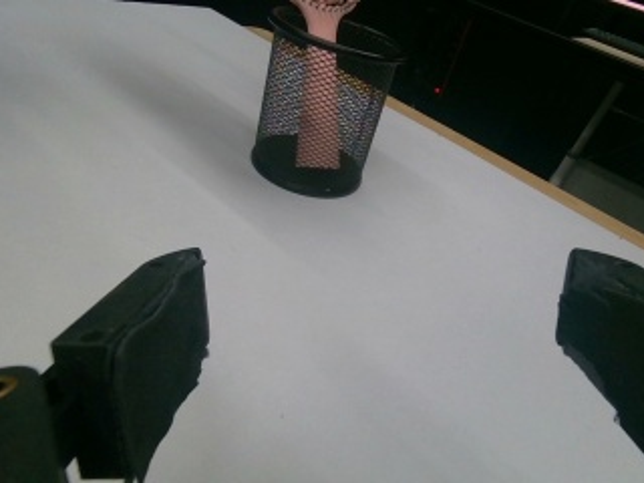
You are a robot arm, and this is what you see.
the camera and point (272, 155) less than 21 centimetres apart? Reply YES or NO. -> NO
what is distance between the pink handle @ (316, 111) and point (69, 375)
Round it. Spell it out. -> twenty-three centimetres
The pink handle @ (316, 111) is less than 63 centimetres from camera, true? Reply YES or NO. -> YES
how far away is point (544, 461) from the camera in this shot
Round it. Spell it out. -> eighteen centimetres
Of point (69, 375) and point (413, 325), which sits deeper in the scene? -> point (413, 325)
